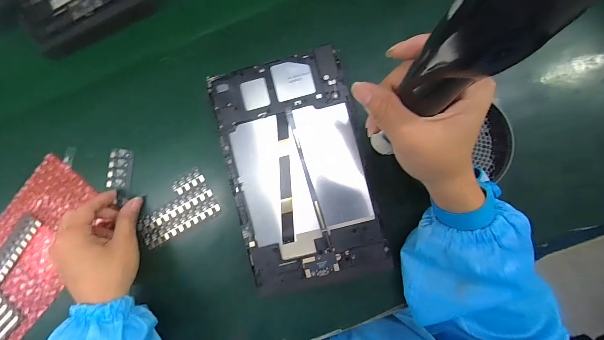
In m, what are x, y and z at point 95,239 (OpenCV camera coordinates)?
(-0.209, 0.071, 0.276)

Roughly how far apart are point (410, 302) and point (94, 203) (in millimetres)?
355

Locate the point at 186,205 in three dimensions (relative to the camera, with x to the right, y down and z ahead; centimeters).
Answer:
(-13.8, 4.3, 32.5)

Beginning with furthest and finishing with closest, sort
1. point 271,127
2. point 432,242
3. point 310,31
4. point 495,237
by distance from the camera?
point 310,31 > point 271,127 > point 432,242 > point 495,237

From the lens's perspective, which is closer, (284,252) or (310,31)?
(284,252)

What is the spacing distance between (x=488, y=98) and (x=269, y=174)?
0.674 feet

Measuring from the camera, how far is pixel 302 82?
0.985 feet

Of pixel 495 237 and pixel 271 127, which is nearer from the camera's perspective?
pixel 495 237

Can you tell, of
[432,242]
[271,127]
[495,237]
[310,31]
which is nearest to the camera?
[495,237]

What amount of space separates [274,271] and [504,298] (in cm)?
21.8

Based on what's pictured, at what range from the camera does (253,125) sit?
0.302m

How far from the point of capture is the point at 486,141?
0.314 meters

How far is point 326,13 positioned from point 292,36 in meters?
0.047

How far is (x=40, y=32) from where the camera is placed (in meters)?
0.322

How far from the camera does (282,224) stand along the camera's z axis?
29.7 cm

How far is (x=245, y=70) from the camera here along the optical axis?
0.304 meters

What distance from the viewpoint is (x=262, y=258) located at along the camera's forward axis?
29.8 cm

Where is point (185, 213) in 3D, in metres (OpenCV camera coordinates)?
(-0.140, 0.052, 0.326)

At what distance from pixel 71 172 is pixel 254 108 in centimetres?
24.3

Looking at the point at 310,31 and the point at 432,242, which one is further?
the point at 310,31

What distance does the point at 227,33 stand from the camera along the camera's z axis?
33.3 cm

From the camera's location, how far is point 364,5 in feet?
1.001

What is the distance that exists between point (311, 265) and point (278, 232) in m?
0.050
